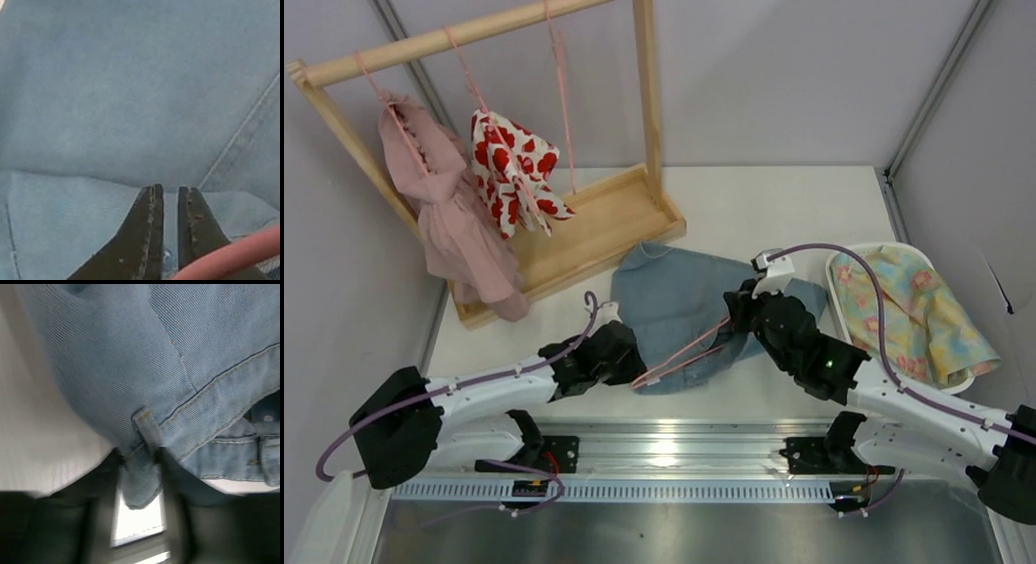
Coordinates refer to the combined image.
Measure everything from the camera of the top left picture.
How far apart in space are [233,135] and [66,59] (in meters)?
0.140

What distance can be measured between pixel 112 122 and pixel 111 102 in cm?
1.5

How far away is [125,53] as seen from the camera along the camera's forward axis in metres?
0.409

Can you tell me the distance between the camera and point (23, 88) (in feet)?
1.412

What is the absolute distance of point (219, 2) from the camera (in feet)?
1.297

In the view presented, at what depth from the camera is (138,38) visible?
409mm

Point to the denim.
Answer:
(180, 69)

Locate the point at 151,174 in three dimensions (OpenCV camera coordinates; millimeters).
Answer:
(7, 24, 374)

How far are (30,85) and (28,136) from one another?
4.1cm

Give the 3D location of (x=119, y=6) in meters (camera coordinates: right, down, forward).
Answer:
(-0.014, -0.094, 0.419)

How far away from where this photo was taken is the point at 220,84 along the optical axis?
380 millimetres

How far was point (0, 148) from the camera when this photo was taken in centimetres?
41.8

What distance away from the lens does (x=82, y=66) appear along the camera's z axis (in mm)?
418

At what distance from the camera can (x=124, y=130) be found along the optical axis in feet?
1.286

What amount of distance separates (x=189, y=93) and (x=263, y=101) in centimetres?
5.1
